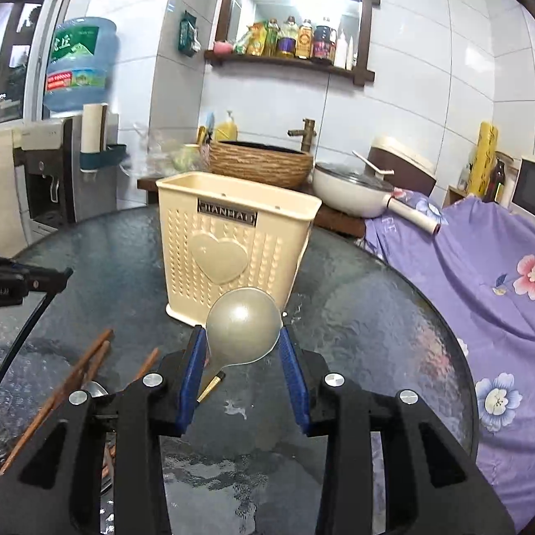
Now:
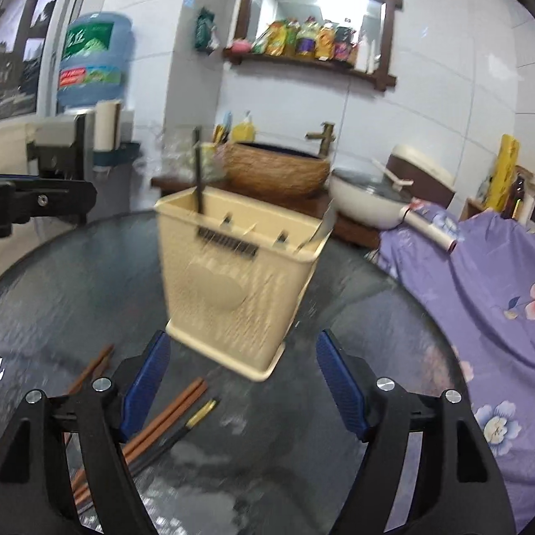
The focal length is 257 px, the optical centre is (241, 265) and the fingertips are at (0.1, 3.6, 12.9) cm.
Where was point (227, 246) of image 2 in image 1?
[226, 216]
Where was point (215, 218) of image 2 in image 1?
[213, 192]
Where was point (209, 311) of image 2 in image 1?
[208, 286]
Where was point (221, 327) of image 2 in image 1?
[221, 300]
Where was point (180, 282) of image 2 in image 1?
[179, 258]
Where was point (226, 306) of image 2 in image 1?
[226, 276]
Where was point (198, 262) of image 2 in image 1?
[199, 235]
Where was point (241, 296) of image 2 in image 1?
[241, 264]
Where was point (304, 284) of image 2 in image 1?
[303, 248]
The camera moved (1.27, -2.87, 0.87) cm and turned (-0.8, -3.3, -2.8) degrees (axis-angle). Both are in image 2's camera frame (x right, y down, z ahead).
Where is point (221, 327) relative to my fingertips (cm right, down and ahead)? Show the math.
Same point in image 1: (221, 300)
Lens distortion: small
Without the rotation = (221, 300) rotated by (0.8, 3.3, 2.8) degrees = (234, 296)
Shift in y = 296 − 327 = -31 px
Pixels from centre = 296 − 265 = 31 px
Depth = (focal length × move down − pixels from centre × move ahead) / shift = (257 × (-2.87) − 31 × 0.87) / (-31) = (-737.59 − 26.97) / (-31) = -764.56 / (-31) = 24.7 cm
Right of the camera ≈ -2.0 cm
Down from the camera ≈ 6.2 cm
Offset = (right, down, depth) − fingertips = (-2.0, 6.2, 24.7) − (0.1, 3.6, 12.9) = (-2.1, 2.6, 11.8) cm
Between the fingers? no
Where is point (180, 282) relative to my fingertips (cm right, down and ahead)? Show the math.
Same point in image 1: (179, 258)
Lens distortion: small
Without the rotation = (179, 258) rotated by (0.8, 3.3, 2.8) degrees = (195, 252)
Shift in y = 252 − 282 = -30 px
Pixels from centre = 252 − 265 = -13 px
Depth = (focal length × move down − pixels from centre × move ahead) / shift = (257 × (-2.87) − (-13) × 0.87) / (-30) = (-737.59 − (-11.31)) / (-30) = -726.28 / (-30) = 24.2 cm
Right of the camera ≈ -5.9 cm
Down from the camera ≈ 1.7 cm
Offset = (right, down, depth) − fingertips = (-5.9, 1.7, 24.2) − (0.1, 3.6, 12.9) = (-6.0, -1.9, 11.3) cm
Between the fingers? no
